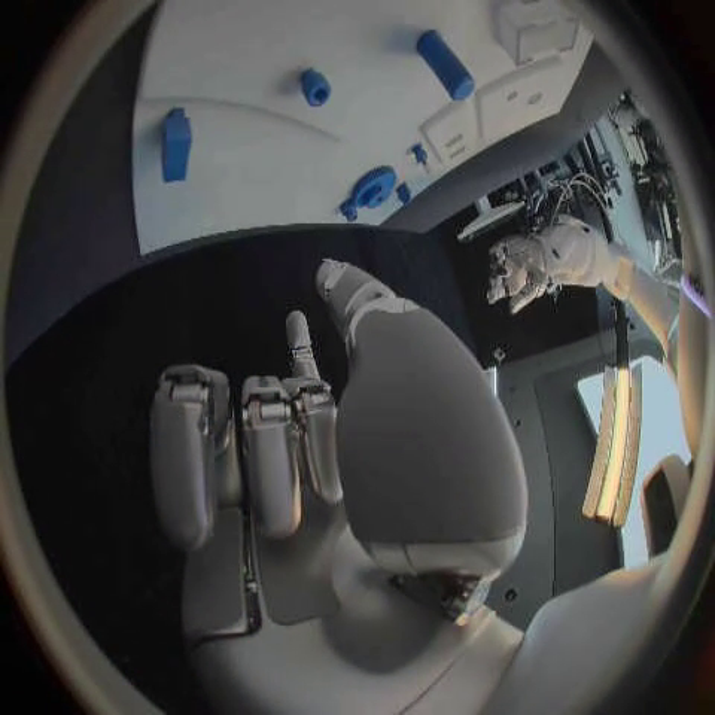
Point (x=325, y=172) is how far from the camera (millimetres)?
About 160 millimetres.
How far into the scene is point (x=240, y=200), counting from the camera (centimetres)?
It's 13.3 centimetres away.
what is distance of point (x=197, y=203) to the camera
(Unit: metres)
Around 0.105 metres.
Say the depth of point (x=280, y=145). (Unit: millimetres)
That's 106 millimetres.
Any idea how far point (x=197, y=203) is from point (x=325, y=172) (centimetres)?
My estimate is 11.5 centimetres.
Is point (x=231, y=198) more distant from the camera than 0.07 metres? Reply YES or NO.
YES.
